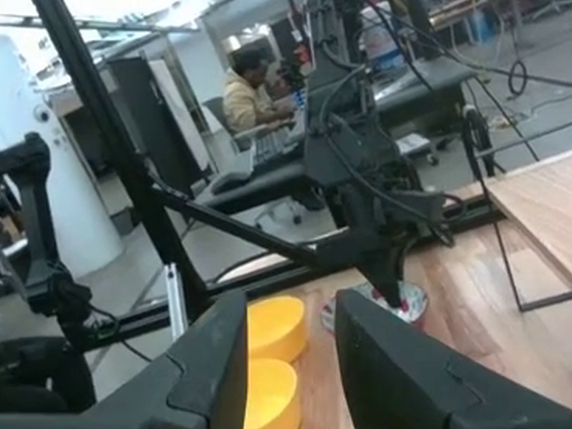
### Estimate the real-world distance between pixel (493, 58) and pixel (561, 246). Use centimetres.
around 462 cm

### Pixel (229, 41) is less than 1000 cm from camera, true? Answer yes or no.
yes

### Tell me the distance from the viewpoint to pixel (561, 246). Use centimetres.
around 37 cm

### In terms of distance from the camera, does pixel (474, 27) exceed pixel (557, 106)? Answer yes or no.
yes

